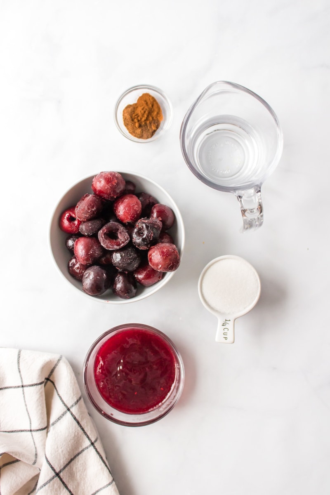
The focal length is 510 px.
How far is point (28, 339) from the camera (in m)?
0.550
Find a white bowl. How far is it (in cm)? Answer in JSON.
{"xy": [66, 254], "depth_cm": 50.5}
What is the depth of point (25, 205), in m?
0.554
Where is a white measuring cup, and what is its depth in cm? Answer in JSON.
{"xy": [228, 292], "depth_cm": 52.0}
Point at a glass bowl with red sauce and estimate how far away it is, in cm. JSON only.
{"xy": [133, 374], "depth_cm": 50.7}
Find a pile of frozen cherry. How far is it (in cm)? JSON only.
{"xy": [119, 238], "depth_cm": 46.6}
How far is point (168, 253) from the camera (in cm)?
46.0
